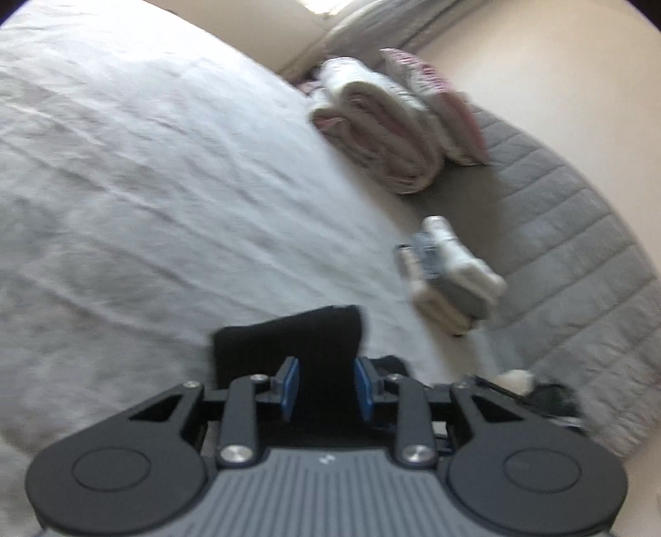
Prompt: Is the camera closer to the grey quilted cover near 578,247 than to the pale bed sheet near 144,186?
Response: no

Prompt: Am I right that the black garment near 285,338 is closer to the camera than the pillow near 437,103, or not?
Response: yes

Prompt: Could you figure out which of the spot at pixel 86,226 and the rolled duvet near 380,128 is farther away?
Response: the rolled duvet near 380,128

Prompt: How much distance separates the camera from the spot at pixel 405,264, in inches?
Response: about 24.4 in

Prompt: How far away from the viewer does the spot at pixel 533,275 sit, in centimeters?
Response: about 78.8 cm

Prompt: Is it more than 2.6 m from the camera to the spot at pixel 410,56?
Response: no

